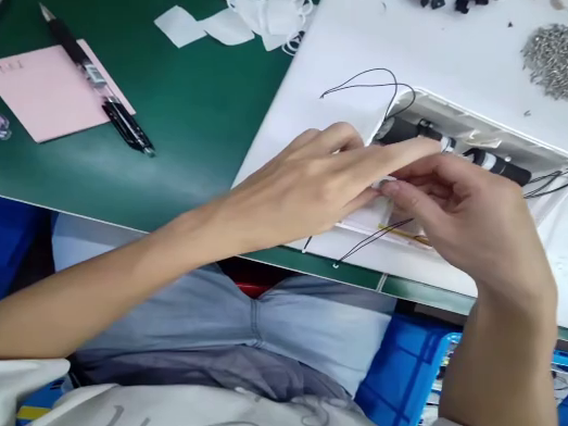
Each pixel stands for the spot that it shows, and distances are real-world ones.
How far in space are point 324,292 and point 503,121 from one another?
0.38 metres

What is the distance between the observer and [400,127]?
280 mm

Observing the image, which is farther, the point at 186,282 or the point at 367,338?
the point at 367,338

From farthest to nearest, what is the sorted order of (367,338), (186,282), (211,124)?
1. (367,338)
2. (186,282)
3. (211,124)

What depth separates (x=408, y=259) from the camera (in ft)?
1.07

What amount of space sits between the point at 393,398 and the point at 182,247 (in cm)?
54.3

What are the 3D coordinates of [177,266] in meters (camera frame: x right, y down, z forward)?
(-0.072, 0.048, 0.223)

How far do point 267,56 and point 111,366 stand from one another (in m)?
0.43

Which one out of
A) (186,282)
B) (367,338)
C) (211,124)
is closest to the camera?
(211,124)

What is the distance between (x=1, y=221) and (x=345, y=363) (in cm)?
52.0

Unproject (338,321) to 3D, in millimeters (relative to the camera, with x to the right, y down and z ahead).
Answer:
(83, 223, 510)

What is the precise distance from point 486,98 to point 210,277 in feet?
1.35

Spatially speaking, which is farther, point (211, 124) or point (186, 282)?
point (186, 282)

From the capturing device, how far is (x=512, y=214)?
0.21m

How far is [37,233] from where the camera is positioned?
51.8 centimetres

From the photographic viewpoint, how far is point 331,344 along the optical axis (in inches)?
18.61

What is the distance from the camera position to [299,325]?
1.557 ft

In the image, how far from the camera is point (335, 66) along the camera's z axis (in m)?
0.30

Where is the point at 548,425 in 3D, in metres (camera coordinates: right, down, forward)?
(0.202, 0.215, 0.248)

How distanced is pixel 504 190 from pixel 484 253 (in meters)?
0.05

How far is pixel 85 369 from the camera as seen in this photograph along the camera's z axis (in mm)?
350

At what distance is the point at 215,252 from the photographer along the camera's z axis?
22.3 centimetres
